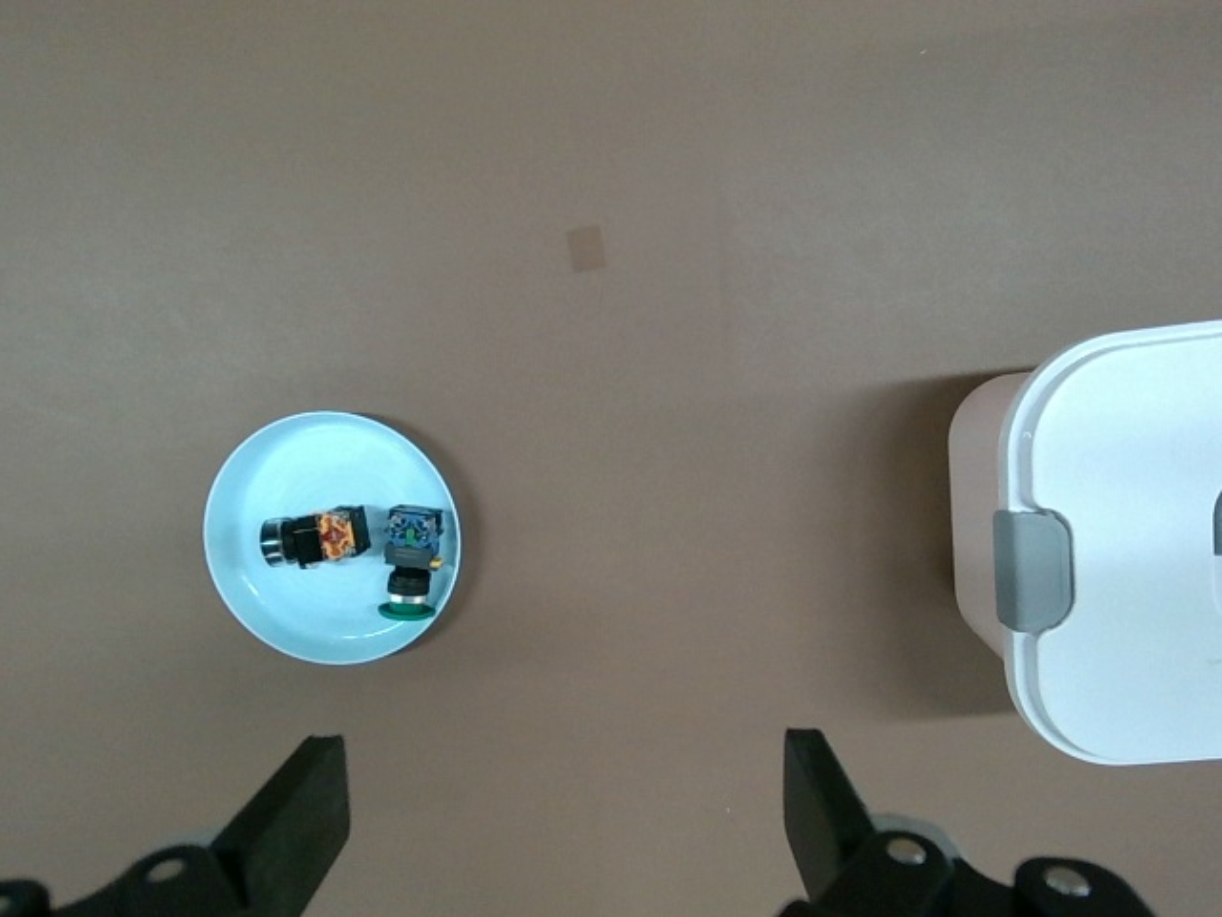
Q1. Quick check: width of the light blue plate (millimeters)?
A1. 182

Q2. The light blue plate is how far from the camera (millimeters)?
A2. 535

